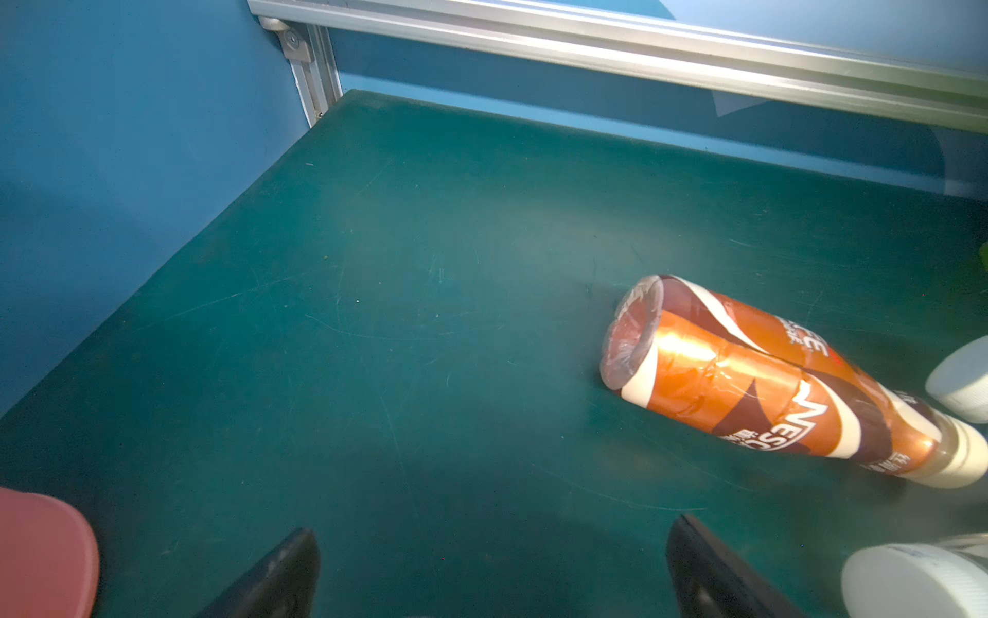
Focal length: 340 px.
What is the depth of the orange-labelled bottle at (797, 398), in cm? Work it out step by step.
True size ≈ 4.9 cm
Edges: (778, 450), (821, 338)
Apparent size = sqrt((821 - 778)^2 + (450 - 338)^2) = 120 px
Distance from the camera = focal length * true size / apparent size = 340 * 4.9 / 120 = 13.9 cm
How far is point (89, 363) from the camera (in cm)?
17.8
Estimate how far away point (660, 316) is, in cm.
14.4
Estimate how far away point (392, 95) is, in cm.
36.9
